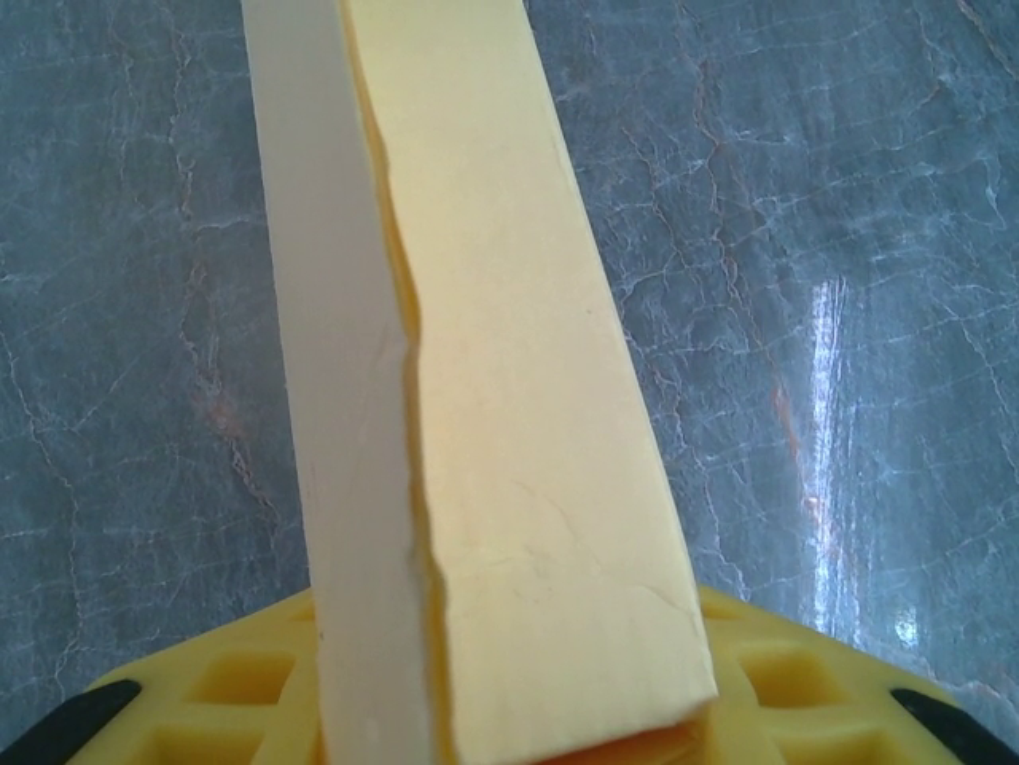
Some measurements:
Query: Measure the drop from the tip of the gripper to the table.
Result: ~8.8 cm
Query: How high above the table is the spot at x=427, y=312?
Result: ~12.2 cm
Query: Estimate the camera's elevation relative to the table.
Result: ~18.7 cm
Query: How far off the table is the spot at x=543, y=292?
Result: ~12.0 cm
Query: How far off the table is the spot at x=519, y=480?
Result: ~12.4 cm
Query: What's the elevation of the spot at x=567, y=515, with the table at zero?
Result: ~12.3 cm
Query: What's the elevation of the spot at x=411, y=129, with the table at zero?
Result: ~11.9 cm
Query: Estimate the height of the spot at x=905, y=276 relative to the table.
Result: ~0.0 cm
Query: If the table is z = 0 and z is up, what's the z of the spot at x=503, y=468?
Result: ~12.4 cm
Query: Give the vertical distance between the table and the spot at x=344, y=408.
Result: ~12.0 cm
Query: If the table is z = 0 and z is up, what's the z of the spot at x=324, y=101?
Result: ~11.6 cm
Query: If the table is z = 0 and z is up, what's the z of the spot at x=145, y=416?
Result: ~0.0 cm
